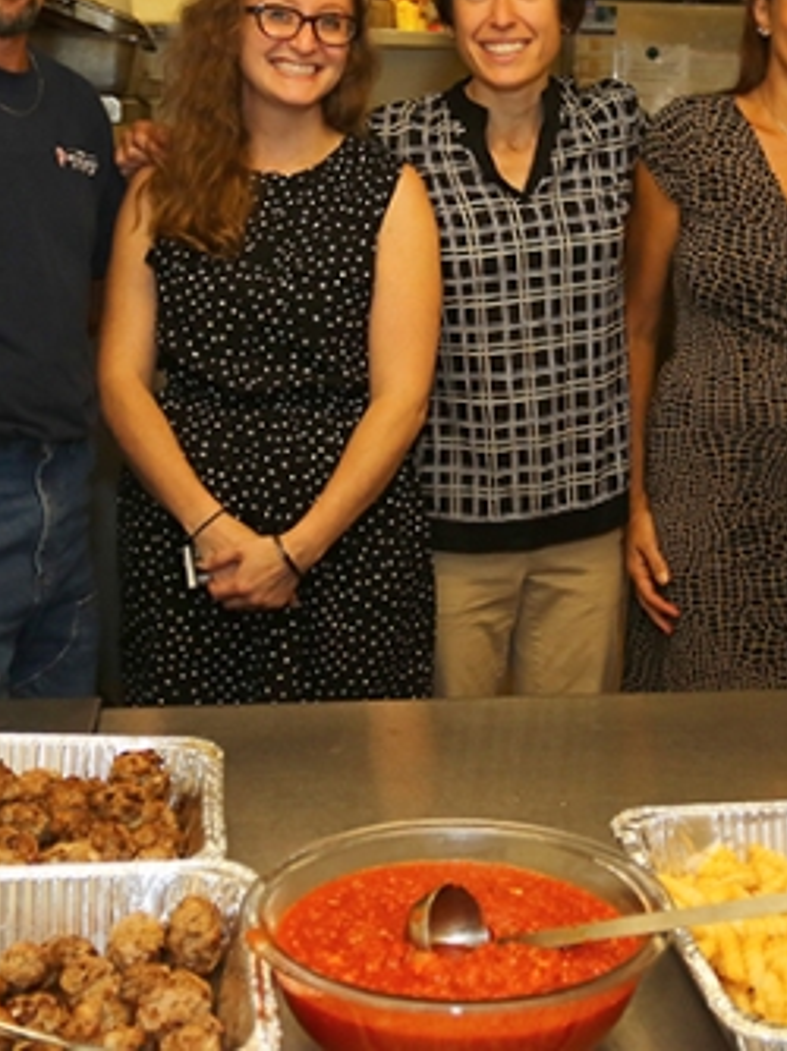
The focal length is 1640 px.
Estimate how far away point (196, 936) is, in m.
1.07
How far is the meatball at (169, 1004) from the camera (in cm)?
100.2
